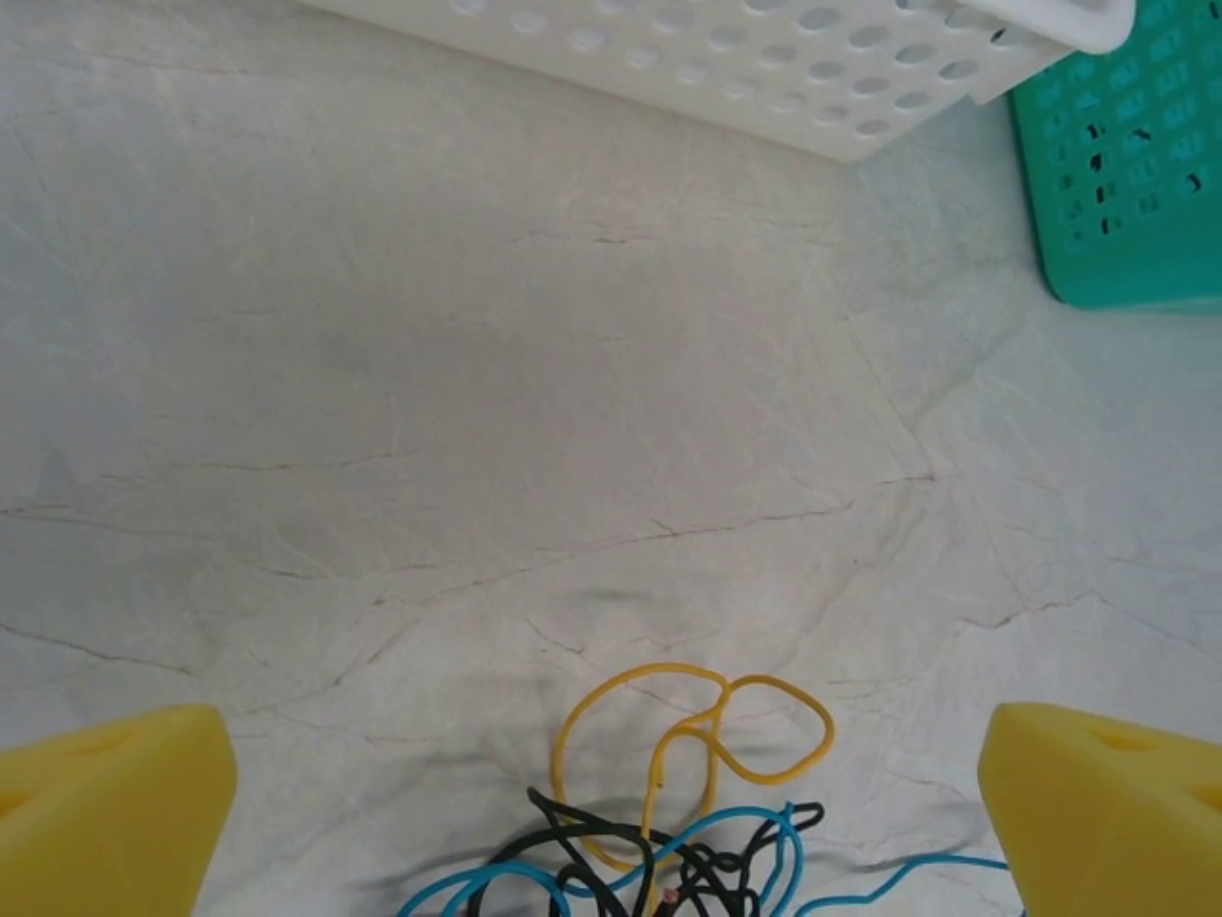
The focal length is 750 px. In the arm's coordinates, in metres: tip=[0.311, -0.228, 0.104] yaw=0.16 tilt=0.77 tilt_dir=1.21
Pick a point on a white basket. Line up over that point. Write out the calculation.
White basket: pixel (829, 77)
Where the gripper would land: (438, 685)
Gap right in the image ≈ 0.083 m
Gap up in the image ≈ 0.149 m
Image right, in the arm's axes = (cos(yaw), sin(yaw)) = (cos(0.16), sin(0.16)) = (0.987, 0.159)
Image up, in the arm's axes = (-sin(yaw), cos(yaw)) = (-0.159, 0.987)
Move = gap right * image right + gap up * image up = 0.083 * (0.987, 0.159) + 0.149 * (-0.159, 0.987) = (0.058, 0.160) m
Goal = tip + move = (0.311, -0.228) + (0.058, 0.160) = (0.369, -0.068) m
Distance to move = sqrt(0.058^2 + 0.160^2) = 0.170 m
Lined up before moving (within 0.02 m)? 0.170 >= 0.02, so no
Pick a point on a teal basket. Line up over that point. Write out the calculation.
Teal basket: pixel (1121, 125)
Where the gripper would land: (438, 685)
Gap right in the image ≈ 0.196 m
Gap up in the image ≈ 0.164 m
Image right, in the arm's axes = (cos(yaw), sin(yaw)) = (cos(0.16), sin(0.16)) = (0.987, 0.159)
Image up, in the arm's axes = (-sin(yaw), cos(yaw)) = (-0.159, 0.987)
Move = gap right * image right + gap up * image up = 0.196 * (0.987, 0.159) + 0.164 * (-0.159, 0.987) = (0.167, 0.193) m
Goal = tip + move = (0.311, -0.228) + (0.167, 0.193) = (0.478, -0.035) m
Distance to move = sqrt(0.167^2 + 0.193^2) = 0.255 m
Lined up before moving (within 0.02 m)? 0.255 >= 0.02, so no
